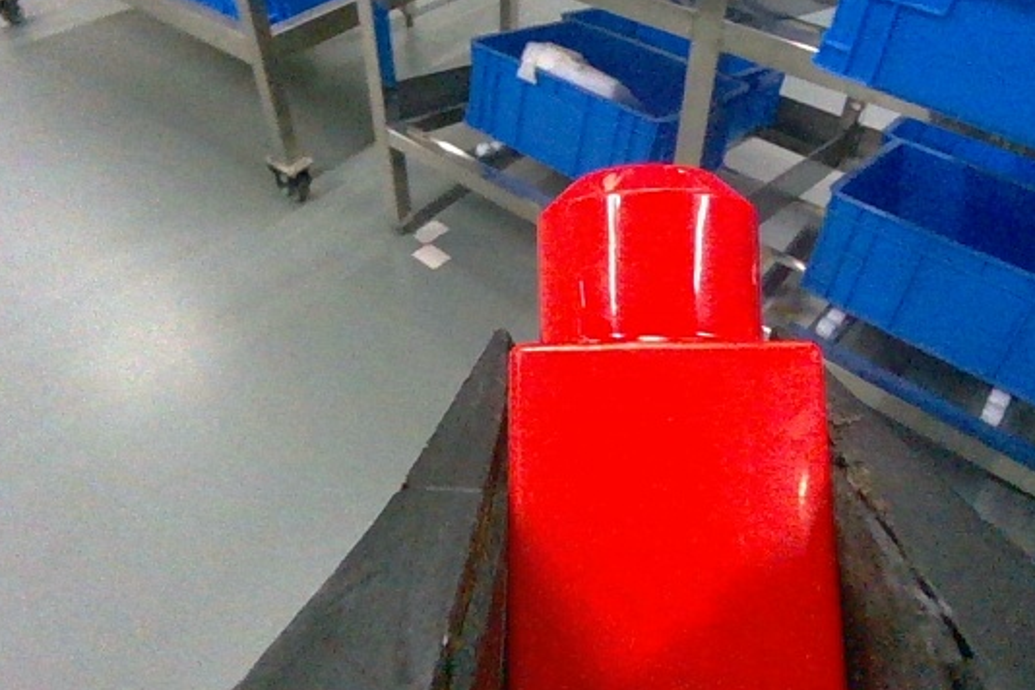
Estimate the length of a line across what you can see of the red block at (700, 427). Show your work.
Actual size ~ 3.1 cm
Edges: (506, 427), (826, 427)
Size in pixels = 826 - 506 = 320 px
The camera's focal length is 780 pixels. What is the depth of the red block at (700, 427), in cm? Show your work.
Depth = focal length * actual size / size in pixels = 780 * 3.1 / 320 = 7.6 cm
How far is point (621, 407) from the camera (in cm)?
7.5
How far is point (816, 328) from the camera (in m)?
1.11
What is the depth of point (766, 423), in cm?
7.5
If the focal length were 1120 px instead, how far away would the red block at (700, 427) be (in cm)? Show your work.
Depth = focal length * actual size / size in pixels = 1120 * 3.1 / 320 = 10.8 cm
